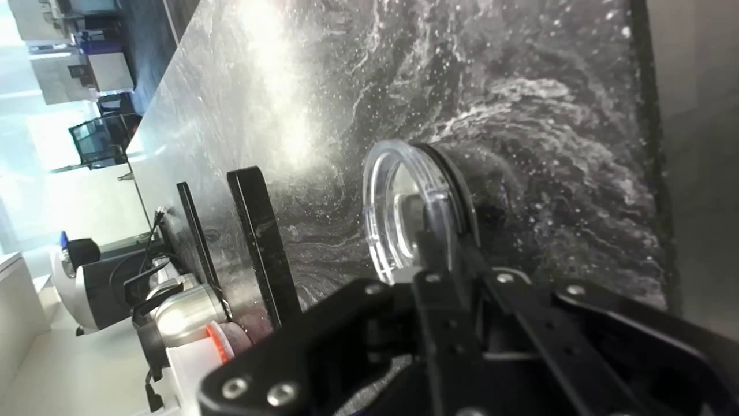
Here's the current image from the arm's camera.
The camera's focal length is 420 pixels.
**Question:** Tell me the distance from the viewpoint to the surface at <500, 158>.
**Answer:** The surface at <500, 158> lies at roughly 185 mm from the camera.

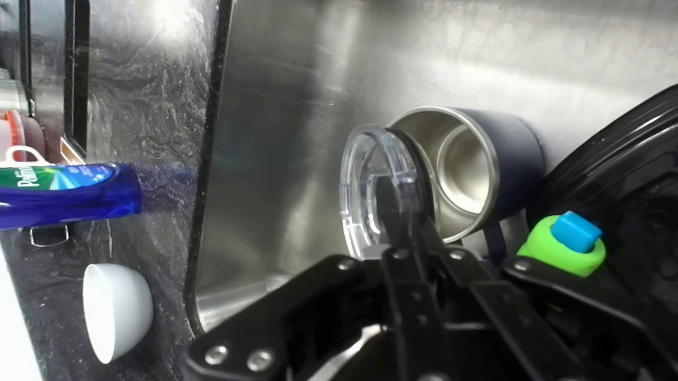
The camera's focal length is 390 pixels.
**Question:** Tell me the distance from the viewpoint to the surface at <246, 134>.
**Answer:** The surface at <246, 134> lies at roughly 398 mm from the camera.

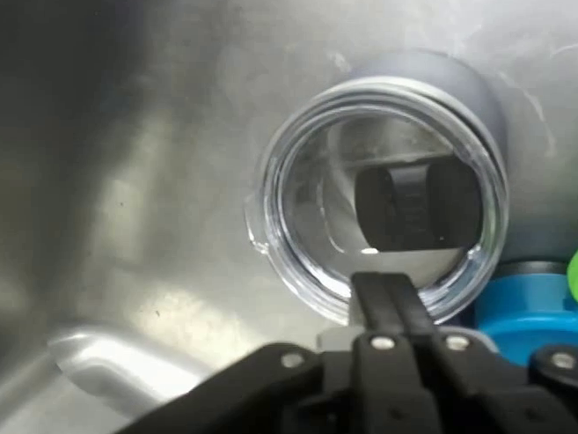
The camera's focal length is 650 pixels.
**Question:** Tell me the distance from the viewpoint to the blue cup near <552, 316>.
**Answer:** The blue cup near <552, 316> lies at roughly 253 mm from the camera.

